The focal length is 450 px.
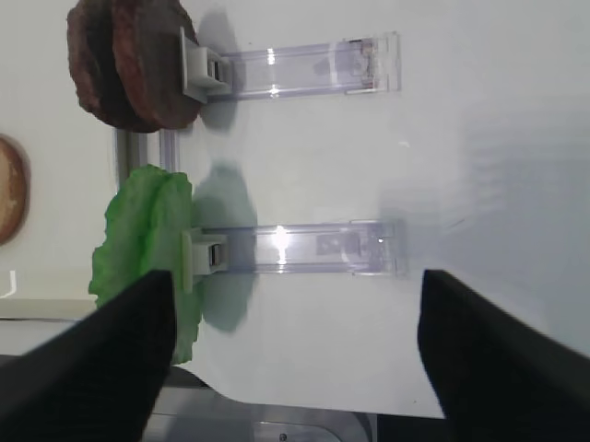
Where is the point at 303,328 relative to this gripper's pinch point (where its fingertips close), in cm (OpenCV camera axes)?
(0.5, 6.2, 20.2)

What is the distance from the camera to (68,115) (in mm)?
358

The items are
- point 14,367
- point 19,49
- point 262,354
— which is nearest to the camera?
point 14,367

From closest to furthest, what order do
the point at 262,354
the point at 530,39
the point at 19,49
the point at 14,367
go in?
1. the point at 14,367
2. the point at 530,39
3. the point at 262,354
4. the point at 19,49

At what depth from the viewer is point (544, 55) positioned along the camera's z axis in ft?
0.932

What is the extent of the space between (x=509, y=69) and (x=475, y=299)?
0.238 meters

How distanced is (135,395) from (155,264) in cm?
14.9

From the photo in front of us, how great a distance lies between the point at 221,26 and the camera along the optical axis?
1.078ft

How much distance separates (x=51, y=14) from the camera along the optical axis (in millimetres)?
359

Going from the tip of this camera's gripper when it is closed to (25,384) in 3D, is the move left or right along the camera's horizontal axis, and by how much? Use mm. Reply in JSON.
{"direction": "left", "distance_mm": 40}

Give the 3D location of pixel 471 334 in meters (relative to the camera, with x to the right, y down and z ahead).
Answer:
(0.035, 0.026, 0.090)

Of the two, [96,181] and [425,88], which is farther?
[96,181]

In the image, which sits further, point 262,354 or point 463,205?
point 262,354

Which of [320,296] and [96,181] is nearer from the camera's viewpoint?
[320,296]

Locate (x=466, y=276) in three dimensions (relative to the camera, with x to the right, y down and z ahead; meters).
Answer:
(0.112, 0.046, 0.298)

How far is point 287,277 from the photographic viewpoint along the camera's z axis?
325 millimetres

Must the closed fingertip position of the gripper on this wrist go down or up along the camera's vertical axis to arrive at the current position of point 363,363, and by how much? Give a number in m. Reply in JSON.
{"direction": "down", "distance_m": 0.084}

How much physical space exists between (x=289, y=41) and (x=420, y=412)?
0.273m

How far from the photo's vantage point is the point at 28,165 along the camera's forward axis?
36.6cm

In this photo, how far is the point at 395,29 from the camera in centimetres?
30.3

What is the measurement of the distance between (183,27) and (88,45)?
6.3 cm

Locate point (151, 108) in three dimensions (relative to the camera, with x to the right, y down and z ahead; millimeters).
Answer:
(-83, -56, 258)

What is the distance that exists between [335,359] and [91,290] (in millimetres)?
177

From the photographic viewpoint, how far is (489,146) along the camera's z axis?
29.3 cm

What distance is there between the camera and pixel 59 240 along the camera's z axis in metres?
0.363

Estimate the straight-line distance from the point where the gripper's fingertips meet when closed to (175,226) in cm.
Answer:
16.6

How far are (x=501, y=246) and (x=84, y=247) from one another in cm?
30.8
